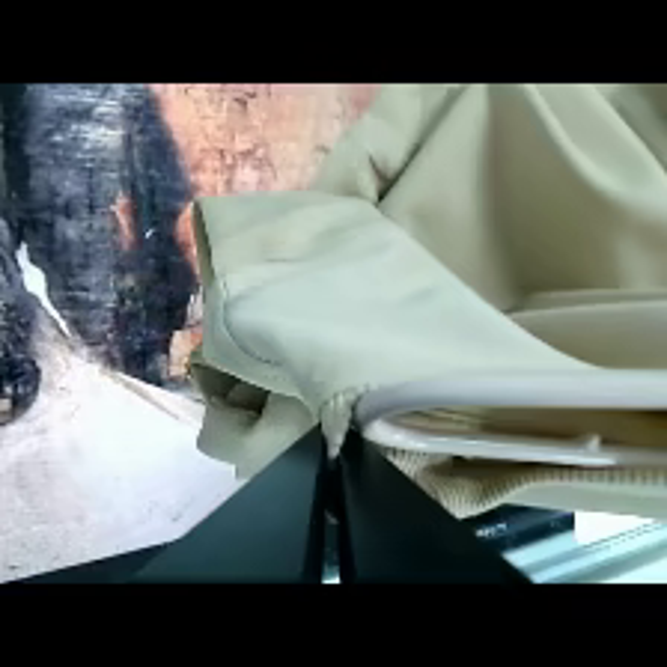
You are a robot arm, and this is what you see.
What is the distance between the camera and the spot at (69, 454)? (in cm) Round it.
approx. 34 cm
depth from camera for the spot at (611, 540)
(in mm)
approx. 500 mm
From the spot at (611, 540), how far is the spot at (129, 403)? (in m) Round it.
approx. 0.35 m
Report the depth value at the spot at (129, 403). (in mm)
approx. 351 mm
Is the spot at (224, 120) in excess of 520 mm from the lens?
no
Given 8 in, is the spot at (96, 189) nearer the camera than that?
no
